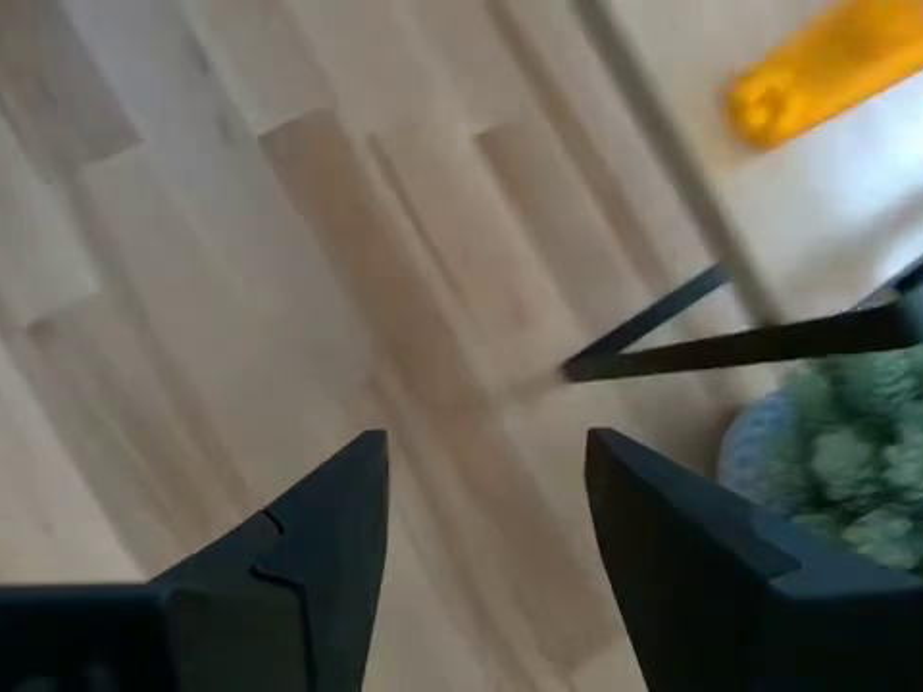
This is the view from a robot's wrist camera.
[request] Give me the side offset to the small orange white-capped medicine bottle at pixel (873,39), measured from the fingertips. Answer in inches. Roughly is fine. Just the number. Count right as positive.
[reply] 5
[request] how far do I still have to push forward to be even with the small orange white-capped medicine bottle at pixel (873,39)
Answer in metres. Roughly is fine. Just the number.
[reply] 0.11
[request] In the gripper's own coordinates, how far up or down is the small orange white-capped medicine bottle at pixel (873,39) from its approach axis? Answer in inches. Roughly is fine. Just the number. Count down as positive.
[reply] -3
